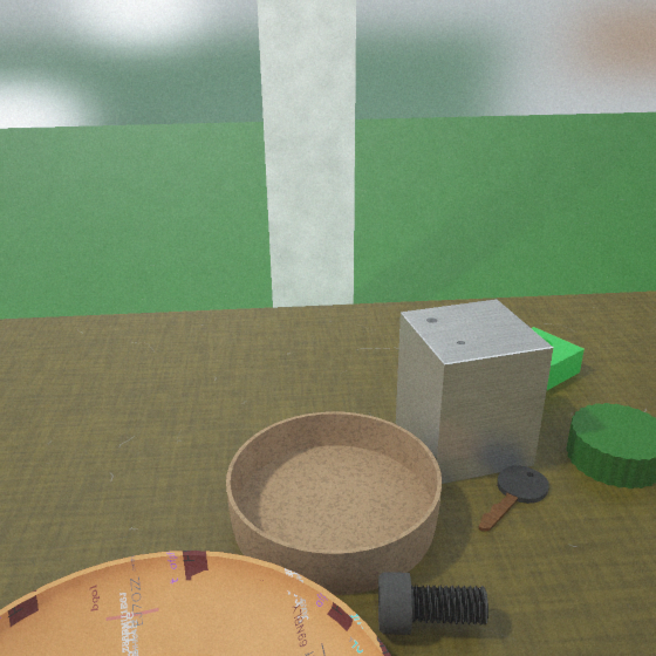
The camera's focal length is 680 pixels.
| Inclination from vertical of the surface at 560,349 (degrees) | 90° |
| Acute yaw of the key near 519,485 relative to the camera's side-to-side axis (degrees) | 39° |
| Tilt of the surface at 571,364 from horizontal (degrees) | 90° |
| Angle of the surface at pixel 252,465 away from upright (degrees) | 4° |
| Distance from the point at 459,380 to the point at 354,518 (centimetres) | 8.9 cm |
